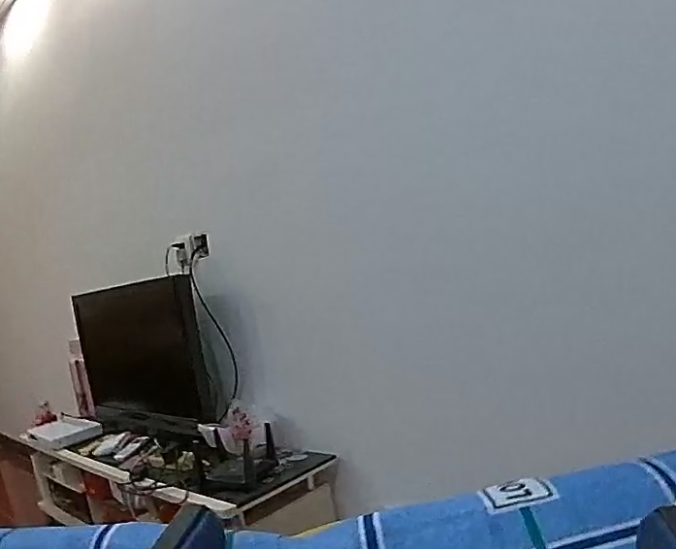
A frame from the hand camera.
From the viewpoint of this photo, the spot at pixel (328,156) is 149.7 centimeters away.
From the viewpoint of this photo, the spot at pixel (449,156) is 127.6 centimeters away.
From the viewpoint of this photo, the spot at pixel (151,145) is 201.4 centimeters away.
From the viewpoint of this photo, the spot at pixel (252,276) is 171.4 centimeters away.
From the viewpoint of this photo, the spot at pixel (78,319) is 219.0 centimeters away.
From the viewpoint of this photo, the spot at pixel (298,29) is 153.1 centimeters away.
